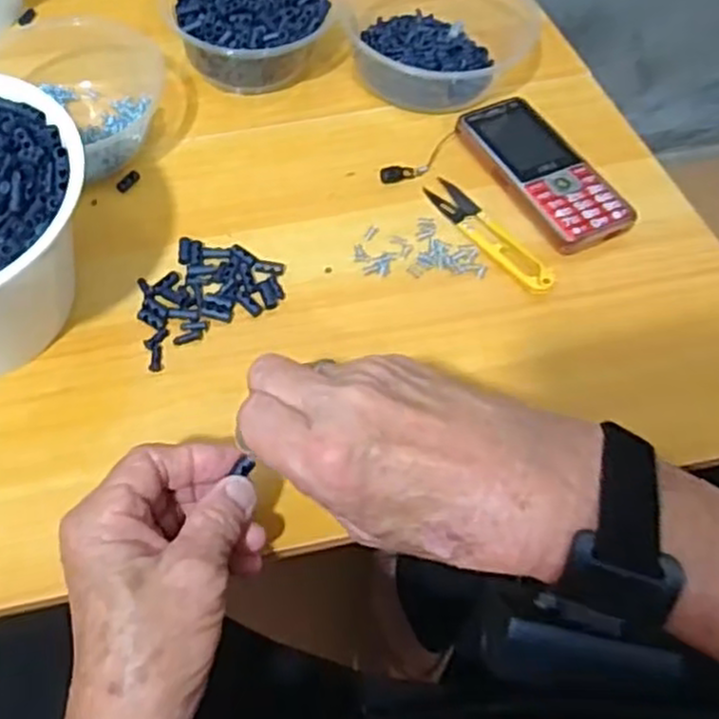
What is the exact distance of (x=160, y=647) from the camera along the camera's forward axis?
0.30 meters

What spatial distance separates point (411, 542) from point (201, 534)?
9.0 cm

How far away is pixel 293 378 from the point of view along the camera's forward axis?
0.33m

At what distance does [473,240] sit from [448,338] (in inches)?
3.00

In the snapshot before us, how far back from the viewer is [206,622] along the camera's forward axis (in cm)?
32.0

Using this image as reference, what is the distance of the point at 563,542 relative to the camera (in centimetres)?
31.1

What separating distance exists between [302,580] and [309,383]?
0.55 metres

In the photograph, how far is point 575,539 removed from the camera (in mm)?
310

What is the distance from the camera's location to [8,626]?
0.43m

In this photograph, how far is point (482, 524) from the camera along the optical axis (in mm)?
312

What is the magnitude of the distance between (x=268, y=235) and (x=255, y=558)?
8.57 inches

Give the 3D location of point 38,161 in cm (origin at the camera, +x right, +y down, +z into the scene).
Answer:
(-17.9, -10.9, 37.7)

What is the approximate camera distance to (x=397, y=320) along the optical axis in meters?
0.48

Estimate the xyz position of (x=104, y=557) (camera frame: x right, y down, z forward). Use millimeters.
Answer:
(-110, 81, 317)

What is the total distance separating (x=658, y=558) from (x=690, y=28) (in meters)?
0.95

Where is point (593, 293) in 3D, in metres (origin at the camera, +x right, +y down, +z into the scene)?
(0.138, -0.047, 0.511)

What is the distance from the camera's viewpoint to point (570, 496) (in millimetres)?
315
